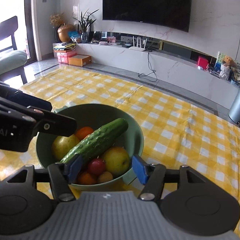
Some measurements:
The distance between the lens and the cucumber at (98, 141) is 0.224 meters.
The camera's distance to the yellow checked tablecloth at (192, 132) is greater than its distance to the red tomato at (96, 166) by 0.174 meters.
The distance from the camera to the green bowl at (90, 114) is 0.318 meters.
The camera is separated from the green cushion at (2, 62) by 0.610 meters.
The estimated distance from the green cushion at (2, 62) to the cucumber at (98, 141) is 0.935 meters.
